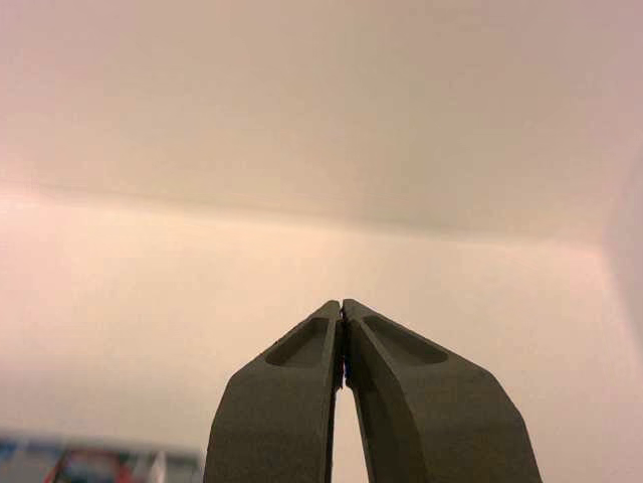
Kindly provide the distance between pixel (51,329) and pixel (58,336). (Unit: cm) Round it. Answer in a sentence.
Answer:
The segment joining pixel (51,329) and pixel (58,336) has a length of 2 cm.
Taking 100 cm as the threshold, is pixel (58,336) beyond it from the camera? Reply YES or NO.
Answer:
NO
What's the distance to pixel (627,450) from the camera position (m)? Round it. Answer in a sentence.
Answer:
The depth of pixel (627,450) is 0.41 m.
